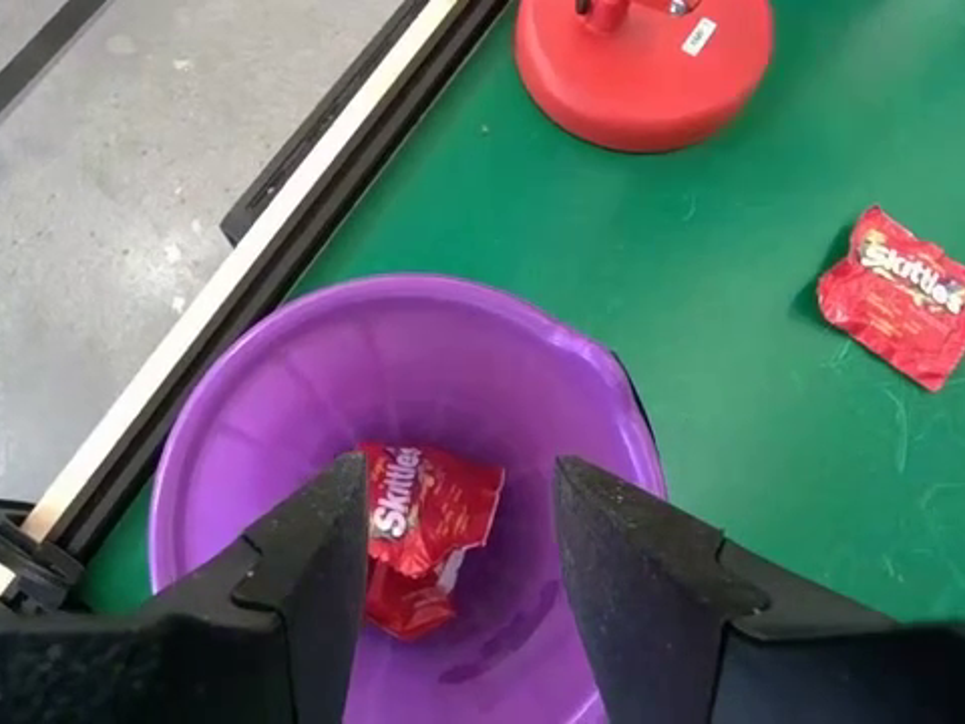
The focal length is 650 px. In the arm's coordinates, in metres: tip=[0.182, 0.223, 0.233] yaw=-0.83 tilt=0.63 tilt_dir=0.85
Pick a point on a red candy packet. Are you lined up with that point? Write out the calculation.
Red candy packet: pixel (431, 491)
Going straight down, the gripper lands at: (461, 526)
Offset right in the picture ≈ -0.013 m
Offset up in the picture ≈ 0.016 m
Picture right, in the arm's axes = (cos(yaw), sin(yaw)) = (cos(-0.83), sin(-0.83)) = (0.675, -0.738)
Picture up, in the arm's axes = (-sin(yaw), cos(yaw)) = (0.738, 0.675)
Move = offset right * picture right + offset up * picture up = -0.013 * (0.675, -0.738) + 0.016 * (0.738, 0.675) = (0.003, 0.020) m
Target = tip + move = (0.182, 0.223) + (0.003, 0.020) = (0.185, 0.243) m
Distance to move = sqrt(0.003^2 + 0.020^2) = 0.02022 m
Lined up (within 0.02 m)? 0.02022 >= 0.02, so no
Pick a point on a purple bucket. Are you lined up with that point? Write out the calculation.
Purple bucket: pixel (409, 358)
Going straight down, the gripper lands at: (461, 526)
Offset right in the picture ≈ -0.019 m
Offset up in the picture ≈ 0.065 m
Picture right, in the arm's axes = (cos(yaw), sin(yaw)) = (cos(-0.83), sin(-0.83)) = (0.675, -0.738)
Picture up, in the arm's axes = (-sin(yaw), cos(yaw)) = (0.738, 0.675)
Move = offset right * picture right + offset up * picture up = -0.019 * (0.675, -0.738) + 0.065 * (0.738, 0.675) = (0.035, 0.058) m
Target = tip + move = (0.182, 0.223) + (0.035, 0.058) = (0.217, 0.281) m
Distance to move = sqrt(0.035^2 + 0.058^2) = 0.068 m
Lined up (within 0.02 m)? 0.068 >= 0.02, so no
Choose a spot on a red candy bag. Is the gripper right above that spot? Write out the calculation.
Red candy bag: pixel (905, 298)
Going straight down, the gripper lands at: (461, 526)
Offset right in the picture ≈ 0.242 m
Offset up in the picture ≈ 0.119 m
Picture right, in the arm's axes = (cos(yaw), sin(yaw)) = (cos(-0.83), sin(-0.83)) = (0.675, -0.738)
Picture up, in the arm's axes = (-sin(yaw), cos(yaw)) = (0.738, 0.675)
Move = offset right * picture right + offset up * picture up = 0.242 * (0.675, -0.738) + 0.119 * (0.738, 0.675) = (0.251, -0.098) m
Target = tip + move = (0.182, 0.223) + (0.251, -0.098) = (0.433, 0.125) m
Distance to move = sqrt(0.251^2 + (-0.098)^2) = 0.269 m
Lined up (within 0.02 m)? 0.269 >= 0.02, so no
